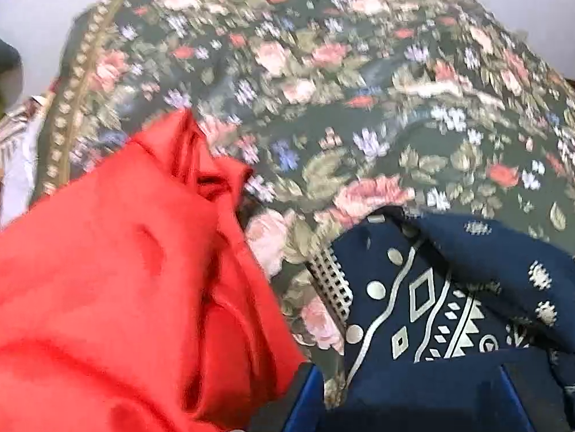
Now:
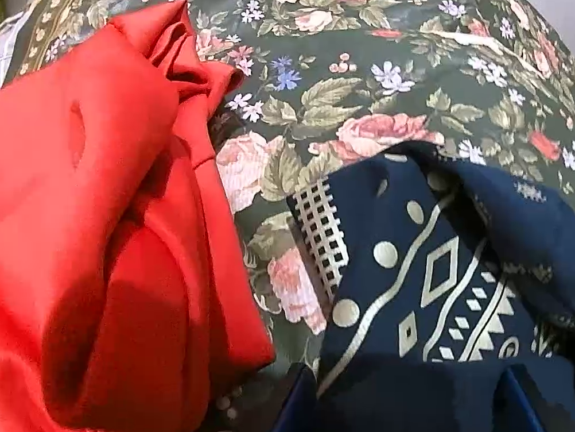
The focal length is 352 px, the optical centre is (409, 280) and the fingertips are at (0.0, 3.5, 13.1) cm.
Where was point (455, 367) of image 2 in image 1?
[438, 362]
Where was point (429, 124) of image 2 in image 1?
[402, 182]
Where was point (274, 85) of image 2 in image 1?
[278, 166]
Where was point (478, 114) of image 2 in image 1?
[442, 163]
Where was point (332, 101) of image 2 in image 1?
[327, 174]
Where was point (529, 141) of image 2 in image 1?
[487, 175]
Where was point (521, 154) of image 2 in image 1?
[480, 190]
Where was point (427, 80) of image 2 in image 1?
[398, 140]
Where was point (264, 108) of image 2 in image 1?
[276, 188]
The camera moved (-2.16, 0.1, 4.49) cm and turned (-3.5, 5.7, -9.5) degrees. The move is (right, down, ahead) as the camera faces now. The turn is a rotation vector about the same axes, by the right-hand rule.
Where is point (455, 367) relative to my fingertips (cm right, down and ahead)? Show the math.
Match in image 1: (438, 362)
Lens distortion: small
Corrected for the turn = (438, 362) rotated by (3.5, -5.7, 9.5) degrees = (391, 340)
Disparity in x = 391 - 455 = -64 px
Pixels from centre = 391 - 409 = -18 px
Depth = (focal length · move right - pixels from centre · move ahead) / disparity = (352 · (-2.16) - (-18) · 4.49) / (-64) = (-760.32 - (-80.82)) / (-64) = -679.5 / (-64) = 10.6 cm
Right of the camera = (x - centre x) · depth / focal length = (455 - 409) · 10.6 / 352 = 1.4 cm
Down from the camera = (y - centre y) · depth / focal length = (367 - 280) · 10.6 / 352 = 2.6 cm
From the fingertips = (right, down, depth) - fingertips = (1.4, 2.6, 10.6) - (0.0, 3.5, 13.1) = (1.4, -0.9, -2.5) cm
Between the fingers? maybe
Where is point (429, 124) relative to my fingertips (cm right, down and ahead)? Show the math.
Match in image 1: (402, 182)
Lens distortion: small
Corrected for the turn = (402, 182) rotated by (3.5, -5.7, 9.5) degrees = (385, 155)
Disparity in x = 385 - 429 = -44 px
Pixels from centre = 385 - 409 = -24 px
Depth = (focal length · move right - pixels from centre · move ahead) / disparity = (352 · (-2.16) - (-24) · 4.49) / (-44) = (-760.32 - (-107.76)) / (-44) = -652.56 / (-44) = 14.8 cm
Right of the camera ≈ 0.9 cm
Down from the camera ≈ -7.1 cm
From the fingertips = (right, down, depth) - fingertips = (0.9, -7.1, 14.8) - (0.0, 3.5, 13.1) = (0.9, -10.6, 1.7) cm
Between the fingers? no
